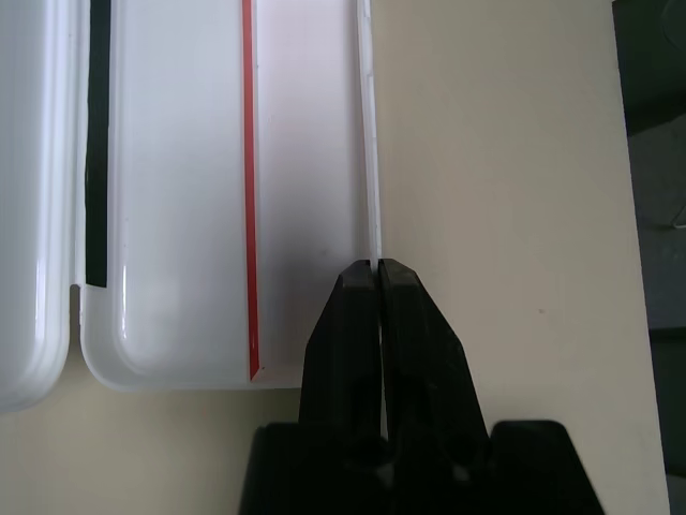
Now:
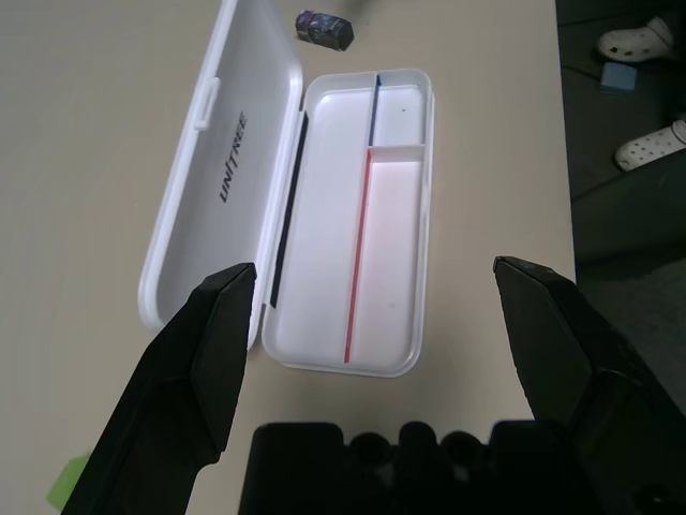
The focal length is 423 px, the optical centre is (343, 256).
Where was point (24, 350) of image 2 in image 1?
out of view
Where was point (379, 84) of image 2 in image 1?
out of view
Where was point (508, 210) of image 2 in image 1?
[517, 58]
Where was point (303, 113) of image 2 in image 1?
out of view
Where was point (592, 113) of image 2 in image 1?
out of view
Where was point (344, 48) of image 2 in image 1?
out of view
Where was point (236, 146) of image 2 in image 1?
out of view
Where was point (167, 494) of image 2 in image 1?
on the gripper
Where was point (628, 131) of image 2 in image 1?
out of view
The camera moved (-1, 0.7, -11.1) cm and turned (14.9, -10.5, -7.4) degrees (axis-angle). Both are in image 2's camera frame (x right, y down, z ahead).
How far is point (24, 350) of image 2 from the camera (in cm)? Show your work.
Same point in image 1: out of view, so can't triangulate
Estimated depth ≈ 27.4 cm
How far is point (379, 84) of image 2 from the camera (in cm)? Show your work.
Same point in image 1: out of view, so can't triangulate
Estimated depth ≈ 28.8 cm
